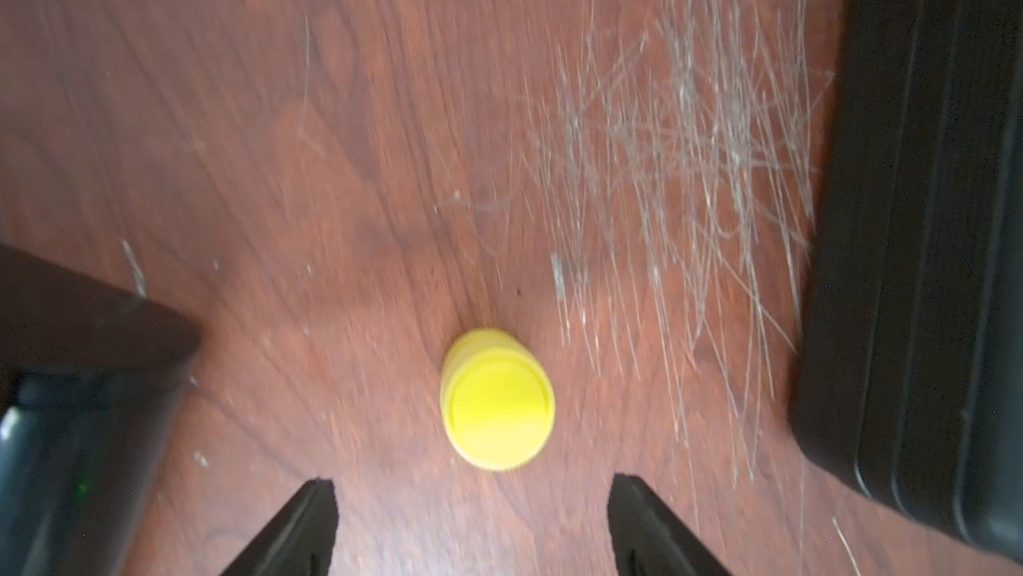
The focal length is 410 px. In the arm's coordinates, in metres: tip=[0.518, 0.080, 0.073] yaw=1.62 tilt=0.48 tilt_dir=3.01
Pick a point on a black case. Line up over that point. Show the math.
Black case: pixel (936, 398)
Where the gripper would land: (473, 464)
Offset right in the image ≈ 0.126 m
Offset up in the image ≈ 0.020 m
Image right, in the arm's axes = (cos(yaw), sin(yaw)) = (cos(1.62), sin(1.62)) = (-0.049, 0.999)
Image up, in the arm's axes = (-sin(yaw), cos(yaw)) = (-0.999, -0.049)
Move = offset right × image right + offset up × image up = 0.126 × (-0.049, 0.999) + 0.020 × (-0.999, -0.049) = (-0.026, 0.125) m
Goal = tip + move = (0.518, 0.080) + (-0.026, 0.125) = (0.492, 0.205) m
Distance to move = √((-0.026)² + 0.125²) = 0.128 m
Lined up before moving (within 0.02 m)? 0.128 ≥ 0.02, so no
